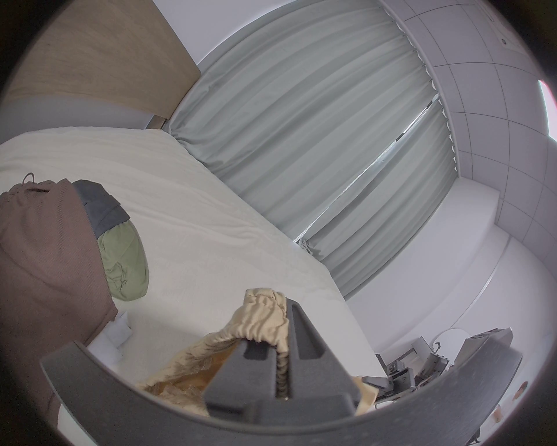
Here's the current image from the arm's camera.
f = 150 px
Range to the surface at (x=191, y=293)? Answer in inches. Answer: 11.1 inches.
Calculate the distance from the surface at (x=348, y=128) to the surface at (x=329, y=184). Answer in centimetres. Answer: 48.8 centimetres.
